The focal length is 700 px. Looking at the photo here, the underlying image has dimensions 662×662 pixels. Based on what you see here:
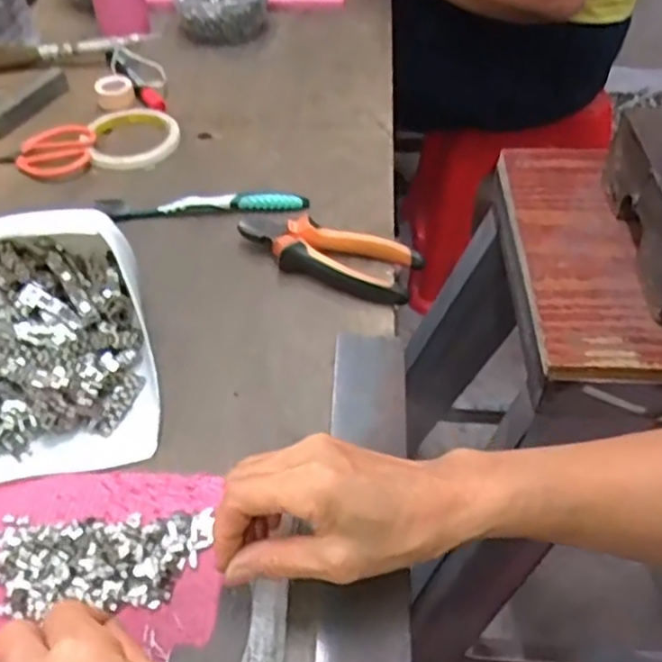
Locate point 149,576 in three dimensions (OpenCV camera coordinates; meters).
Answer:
(-0.099, 0.133, 0.379)

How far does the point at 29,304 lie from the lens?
18.75 inches

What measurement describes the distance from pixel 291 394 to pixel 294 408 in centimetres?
1.2

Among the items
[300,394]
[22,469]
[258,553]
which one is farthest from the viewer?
[300,394]

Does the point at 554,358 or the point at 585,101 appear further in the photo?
the point at 585,101

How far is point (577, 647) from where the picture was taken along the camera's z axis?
896mm

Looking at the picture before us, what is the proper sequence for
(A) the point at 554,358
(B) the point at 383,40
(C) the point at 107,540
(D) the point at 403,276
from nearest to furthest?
(C) the point at 107,540
(A) the point at 554,358
(B) the point at 383,40
(D) the point at 403,276

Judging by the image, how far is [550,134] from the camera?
1.312 meters

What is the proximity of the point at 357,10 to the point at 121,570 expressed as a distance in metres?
0.763

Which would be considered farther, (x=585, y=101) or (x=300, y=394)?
(x=585, y=101)

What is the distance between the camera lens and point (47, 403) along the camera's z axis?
0.440 meters

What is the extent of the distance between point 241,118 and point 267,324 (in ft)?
0.957

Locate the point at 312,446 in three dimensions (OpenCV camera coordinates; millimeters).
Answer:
(-9, 57, 345)

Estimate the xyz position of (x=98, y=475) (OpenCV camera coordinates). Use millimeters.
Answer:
(-143, 89, 429)

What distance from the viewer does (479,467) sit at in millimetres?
366

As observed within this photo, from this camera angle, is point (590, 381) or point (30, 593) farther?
point (590, 381)

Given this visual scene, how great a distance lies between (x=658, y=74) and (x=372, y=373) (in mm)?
1974

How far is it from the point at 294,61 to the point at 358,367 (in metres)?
0.494

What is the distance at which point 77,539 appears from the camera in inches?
15.50

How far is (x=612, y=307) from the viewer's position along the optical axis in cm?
58.2

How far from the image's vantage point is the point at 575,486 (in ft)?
1.176

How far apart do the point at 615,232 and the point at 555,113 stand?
0.636 meters

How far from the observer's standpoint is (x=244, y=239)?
57.7cm
